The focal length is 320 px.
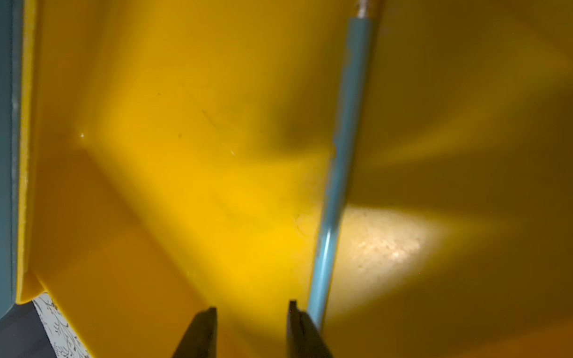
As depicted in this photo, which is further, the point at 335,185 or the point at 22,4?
the point at 335,185

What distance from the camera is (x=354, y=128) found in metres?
0.102

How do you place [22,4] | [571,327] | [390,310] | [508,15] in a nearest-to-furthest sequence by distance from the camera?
1. [22,4]
2. [508,15]
3. [571,327]
4. [390,310]

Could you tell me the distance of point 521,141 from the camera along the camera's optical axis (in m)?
0.086

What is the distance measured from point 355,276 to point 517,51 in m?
0.084

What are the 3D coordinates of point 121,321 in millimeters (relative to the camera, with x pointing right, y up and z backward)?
(-80, -63, -150)

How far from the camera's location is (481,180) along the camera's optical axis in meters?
0.094

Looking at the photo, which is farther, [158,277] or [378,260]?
[158,277]

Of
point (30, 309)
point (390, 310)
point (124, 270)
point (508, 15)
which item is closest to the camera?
point (508, 15)

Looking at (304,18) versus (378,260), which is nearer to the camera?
(304,18)

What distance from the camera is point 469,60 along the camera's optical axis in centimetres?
8.4

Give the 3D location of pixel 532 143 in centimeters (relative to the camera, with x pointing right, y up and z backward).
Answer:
(6.1, 0.9, -8.5)

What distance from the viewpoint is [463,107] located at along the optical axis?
3.49 inches

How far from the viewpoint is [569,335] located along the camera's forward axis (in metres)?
0.100

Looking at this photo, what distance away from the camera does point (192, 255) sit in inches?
6.74

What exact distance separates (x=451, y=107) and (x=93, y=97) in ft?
0.535

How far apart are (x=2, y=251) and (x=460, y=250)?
14.3cm

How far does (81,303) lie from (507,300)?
167 mm

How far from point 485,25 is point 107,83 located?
15.6cm

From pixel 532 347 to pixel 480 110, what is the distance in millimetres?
69

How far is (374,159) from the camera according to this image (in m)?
0.105

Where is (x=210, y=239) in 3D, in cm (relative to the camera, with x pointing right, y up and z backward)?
(-3.9, -2.8, -15.8)

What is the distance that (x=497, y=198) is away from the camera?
94 mm
